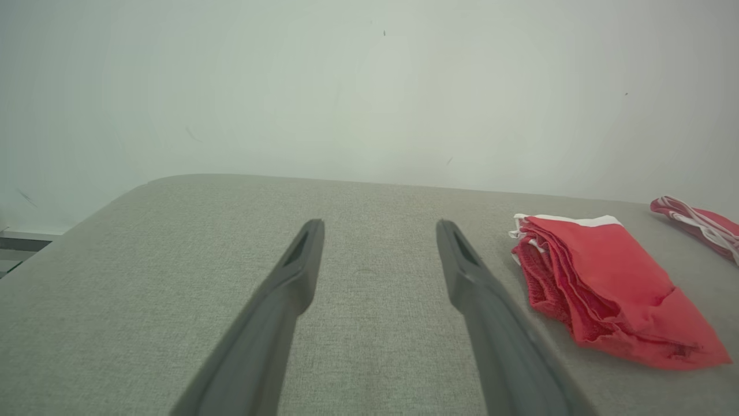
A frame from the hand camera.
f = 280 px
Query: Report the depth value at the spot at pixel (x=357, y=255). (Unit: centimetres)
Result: The spot at pixel (x=357, y=255) sits about 29.2 centimetres away.
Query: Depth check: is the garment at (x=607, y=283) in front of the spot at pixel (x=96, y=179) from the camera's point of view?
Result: Yes
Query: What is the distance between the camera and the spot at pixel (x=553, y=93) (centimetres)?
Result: 60.0 centimetres.
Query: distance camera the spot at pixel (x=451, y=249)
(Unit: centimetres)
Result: It's 9.2 centimetres away.
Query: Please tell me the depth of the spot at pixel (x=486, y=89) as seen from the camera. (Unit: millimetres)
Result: 590 millimetres.
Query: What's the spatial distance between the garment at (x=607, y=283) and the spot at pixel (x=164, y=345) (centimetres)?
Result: I'd say 35.4 centimetres.
